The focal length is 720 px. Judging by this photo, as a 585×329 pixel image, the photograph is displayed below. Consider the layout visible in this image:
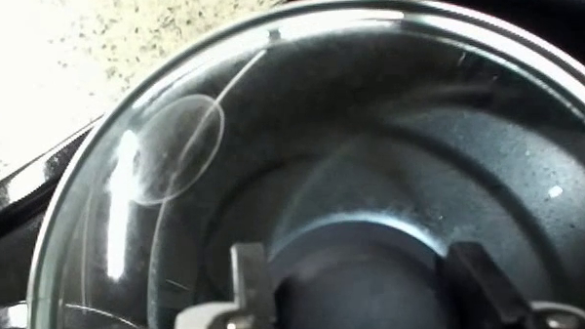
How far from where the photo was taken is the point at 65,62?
1.349 feet

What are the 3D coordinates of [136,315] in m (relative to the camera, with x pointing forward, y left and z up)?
(0.203, 0.046, -0.044)

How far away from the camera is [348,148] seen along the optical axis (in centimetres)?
20.4

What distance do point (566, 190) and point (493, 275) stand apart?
0.160ft

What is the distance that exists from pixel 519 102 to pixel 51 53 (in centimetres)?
30.2

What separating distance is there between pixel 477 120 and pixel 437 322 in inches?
2.38

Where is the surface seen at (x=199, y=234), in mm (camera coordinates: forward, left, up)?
(206, 27, -21)

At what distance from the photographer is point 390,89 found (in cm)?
19.9

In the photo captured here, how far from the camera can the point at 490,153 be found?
0.196 meters

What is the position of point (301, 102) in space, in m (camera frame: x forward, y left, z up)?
(0.204, -0.002, 0.017)

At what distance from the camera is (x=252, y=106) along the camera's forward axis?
205 mm

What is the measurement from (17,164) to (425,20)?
292 mm

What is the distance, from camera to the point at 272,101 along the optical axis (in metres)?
0.205

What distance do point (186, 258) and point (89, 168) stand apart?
1.53 inches

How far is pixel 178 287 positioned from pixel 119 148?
4.4 cm

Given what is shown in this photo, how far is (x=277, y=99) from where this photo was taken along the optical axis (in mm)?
205

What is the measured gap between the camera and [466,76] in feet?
0.637

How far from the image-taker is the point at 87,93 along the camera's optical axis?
1.330 feet
